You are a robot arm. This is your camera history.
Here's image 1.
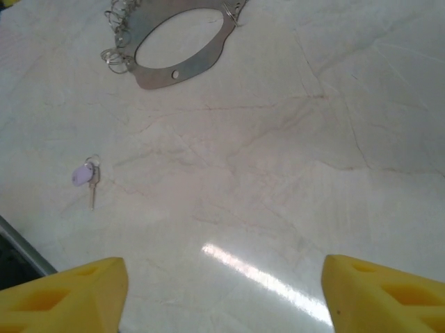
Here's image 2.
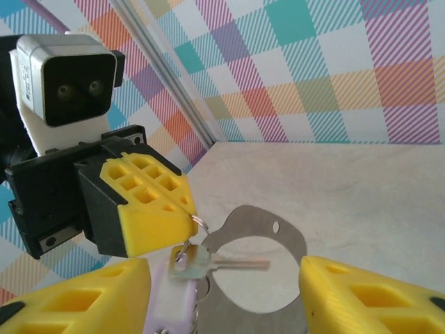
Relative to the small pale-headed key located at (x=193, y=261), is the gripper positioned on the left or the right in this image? right
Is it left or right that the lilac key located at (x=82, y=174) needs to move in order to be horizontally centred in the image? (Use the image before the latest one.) right
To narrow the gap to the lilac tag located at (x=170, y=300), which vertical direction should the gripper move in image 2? down
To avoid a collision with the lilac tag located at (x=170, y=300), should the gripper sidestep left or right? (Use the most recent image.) right
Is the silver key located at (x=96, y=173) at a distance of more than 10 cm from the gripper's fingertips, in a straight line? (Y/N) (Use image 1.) Y
